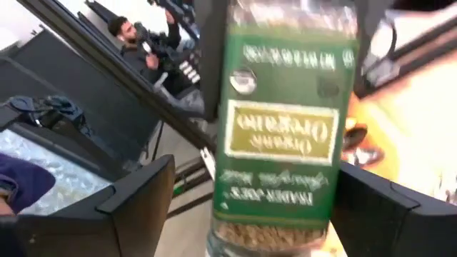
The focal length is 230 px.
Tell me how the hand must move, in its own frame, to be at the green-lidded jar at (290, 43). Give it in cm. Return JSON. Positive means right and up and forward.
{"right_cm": 0.9, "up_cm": 5.5, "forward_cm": -2.0}

